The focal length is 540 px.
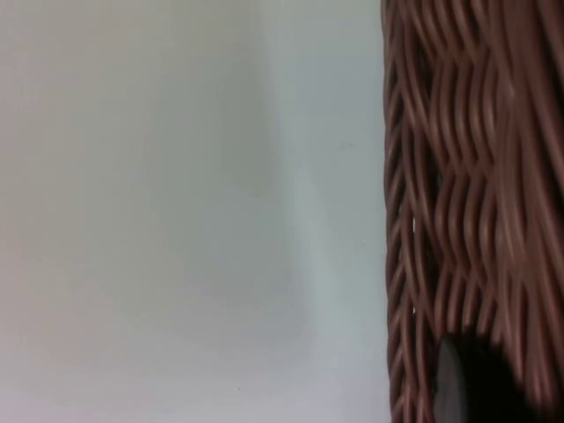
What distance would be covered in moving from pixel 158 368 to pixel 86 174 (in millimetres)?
139

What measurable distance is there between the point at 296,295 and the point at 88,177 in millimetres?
172

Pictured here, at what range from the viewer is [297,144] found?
42.3cm

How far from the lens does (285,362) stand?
0.405m

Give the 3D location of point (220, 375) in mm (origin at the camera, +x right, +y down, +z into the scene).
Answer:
(-46, 110, 385)

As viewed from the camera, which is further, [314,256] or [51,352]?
[314,256]

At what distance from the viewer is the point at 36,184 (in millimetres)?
348

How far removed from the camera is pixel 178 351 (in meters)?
0.375

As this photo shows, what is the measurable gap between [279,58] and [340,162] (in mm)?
94

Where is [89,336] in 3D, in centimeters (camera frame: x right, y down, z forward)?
(-12.7, 7.5, 35.3)

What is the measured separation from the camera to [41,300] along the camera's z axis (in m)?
0.344

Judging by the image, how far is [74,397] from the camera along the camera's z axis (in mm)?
347

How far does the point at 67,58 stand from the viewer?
1.183 feet

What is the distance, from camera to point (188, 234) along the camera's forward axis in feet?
1.258

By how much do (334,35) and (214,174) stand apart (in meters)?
0.157

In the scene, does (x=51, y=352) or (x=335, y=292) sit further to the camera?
(x=335, y=292)

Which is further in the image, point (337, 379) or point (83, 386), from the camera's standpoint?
point (337, 379)

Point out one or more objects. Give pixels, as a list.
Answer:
- basket (471, 195)
